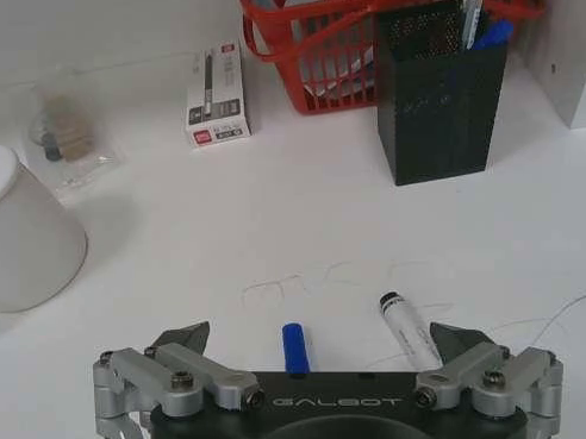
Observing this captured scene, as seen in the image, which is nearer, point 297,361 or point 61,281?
point 297,361

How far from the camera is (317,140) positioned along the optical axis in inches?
16.66

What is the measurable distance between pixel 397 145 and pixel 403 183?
39mm

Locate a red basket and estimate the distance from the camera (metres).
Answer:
(329, 6), 0.341 metres

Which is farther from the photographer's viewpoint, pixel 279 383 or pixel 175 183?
pixel 175 183

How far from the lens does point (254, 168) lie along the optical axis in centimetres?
41.4

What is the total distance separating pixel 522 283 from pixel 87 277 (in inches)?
12.46

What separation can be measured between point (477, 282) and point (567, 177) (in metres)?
0.12

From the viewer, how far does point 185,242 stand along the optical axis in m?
0.37

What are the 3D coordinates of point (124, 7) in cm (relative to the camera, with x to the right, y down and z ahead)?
(-18.9, -23.8, 52.5)

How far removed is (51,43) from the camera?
553 mm

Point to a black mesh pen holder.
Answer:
(440, 91)

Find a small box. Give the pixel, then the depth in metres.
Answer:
(218, 91), 0.461 metres

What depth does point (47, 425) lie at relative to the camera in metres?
0.29

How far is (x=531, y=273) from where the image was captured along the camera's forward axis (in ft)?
1.00

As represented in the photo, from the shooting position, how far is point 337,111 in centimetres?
44.3

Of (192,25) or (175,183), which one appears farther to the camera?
(192,25)

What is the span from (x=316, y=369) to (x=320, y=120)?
0.24 meters

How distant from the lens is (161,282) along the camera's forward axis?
351 millimetres

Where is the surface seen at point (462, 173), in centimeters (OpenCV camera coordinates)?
(13.3, -3.6, 36.5)
